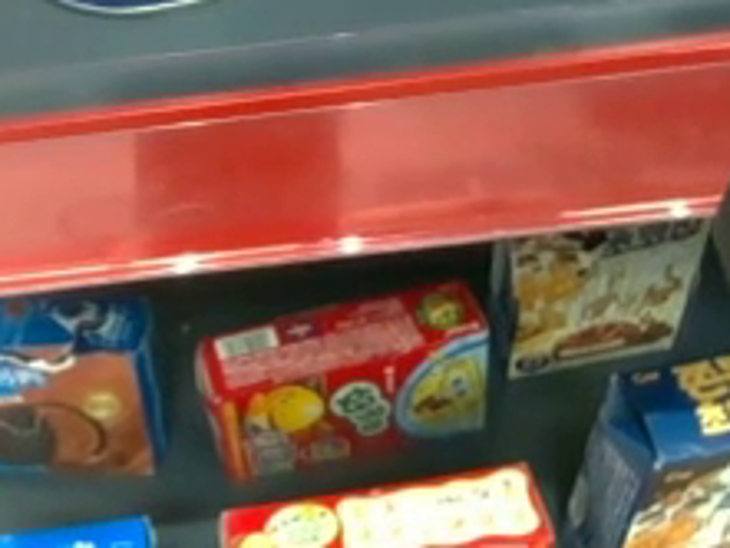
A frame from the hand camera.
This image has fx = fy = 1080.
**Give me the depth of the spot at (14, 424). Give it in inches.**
20.2 inches

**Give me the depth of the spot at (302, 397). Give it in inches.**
19.8 inches

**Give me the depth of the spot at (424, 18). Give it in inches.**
8.6 inches

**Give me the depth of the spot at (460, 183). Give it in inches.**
8.8 inches

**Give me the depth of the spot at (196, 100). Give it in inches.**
8.2 inches

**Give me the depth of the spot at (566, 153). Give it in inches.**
8.8 inches

